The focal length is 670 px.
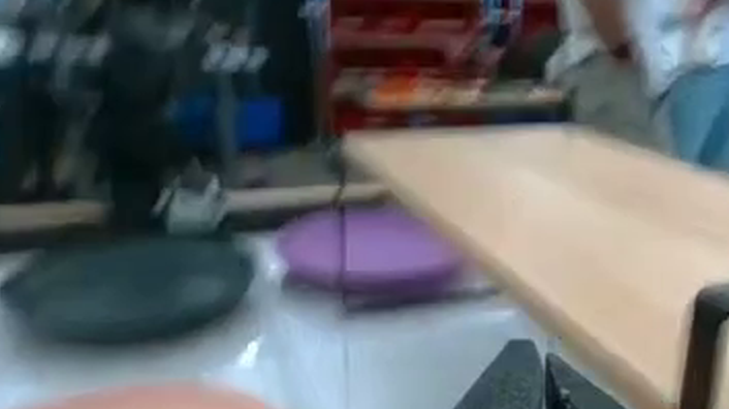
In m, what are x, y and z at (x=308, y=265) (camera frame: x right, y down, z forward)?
(-0.046, 0.054, 0.595)

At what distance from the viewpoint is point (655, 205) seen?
1.094 ft

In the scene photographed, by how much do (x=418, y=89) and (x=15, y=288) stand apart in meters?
2.726

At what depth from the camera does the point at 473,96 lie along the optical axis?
3.031m

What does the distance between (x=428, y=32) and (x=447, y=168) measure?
362.0cm

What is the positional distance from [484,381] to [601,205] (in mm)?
273

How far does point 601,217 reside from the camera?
317mm

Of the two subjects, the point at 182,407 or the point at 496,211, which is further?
the point at 182,407

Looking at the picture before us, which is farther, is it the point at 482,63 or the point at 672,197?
the point at 482,63

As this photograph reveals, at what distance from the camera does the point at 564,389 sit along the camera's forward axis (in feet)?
0.272

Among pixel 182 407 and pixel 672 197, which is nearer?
pixel 672 197

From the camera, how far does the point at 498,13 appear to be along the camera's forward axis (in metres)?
3.904

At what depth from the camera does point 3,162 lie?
95.60 inches

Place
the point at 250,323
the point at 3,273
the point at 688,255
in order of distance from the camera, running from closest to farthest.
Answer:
1. the point at 688,255
2. the point at 250,323
3. the point at 3,273

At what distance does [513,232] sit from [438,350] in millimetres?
200

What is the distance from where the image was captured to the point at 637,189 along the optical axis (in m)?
0.365

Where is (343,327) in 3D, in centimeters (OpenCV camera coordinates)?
(-1.4, 9.4, 51.4)

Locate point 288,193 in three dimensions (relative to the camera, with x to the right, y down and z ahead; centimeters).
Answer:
(-8.9, -1.3, 83.8)

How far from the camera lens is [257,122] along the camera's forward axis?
148.89 inches

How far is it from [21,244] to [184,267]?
173 millimetres

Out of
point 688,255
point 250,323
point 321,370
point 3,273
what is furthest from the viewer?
point 3,273

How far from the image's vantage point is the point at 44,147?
2537 millimetres

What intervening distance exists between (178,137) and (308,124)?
125.20 inches
